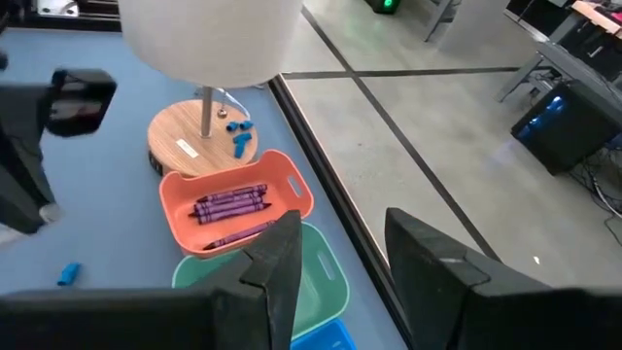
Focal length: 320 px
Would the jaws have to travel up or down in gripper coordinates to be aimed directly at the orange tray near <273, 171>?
down
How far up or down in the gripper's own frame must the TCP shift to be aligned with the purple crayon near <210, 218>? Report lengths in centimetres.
12.5 cm down
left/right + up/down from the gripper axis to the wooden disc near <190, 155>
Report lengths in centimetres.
15.7 cm left, then 6.0 cm down
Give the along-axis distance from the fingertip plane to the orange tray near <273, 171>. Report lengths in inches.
11.5 in
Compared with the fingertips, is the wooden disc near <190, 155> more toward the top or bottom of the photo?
top
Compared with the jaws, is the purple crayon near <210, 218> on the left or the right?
left
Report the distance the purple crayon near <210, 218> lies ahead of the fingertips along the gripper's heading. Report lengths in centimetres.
23.5 cm
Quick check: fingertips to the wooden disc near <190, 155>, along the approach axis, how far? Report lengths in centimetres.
27.7 cm
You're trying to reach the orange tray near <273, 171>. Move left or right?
left
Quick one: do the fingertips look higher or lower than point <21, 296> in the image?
higher
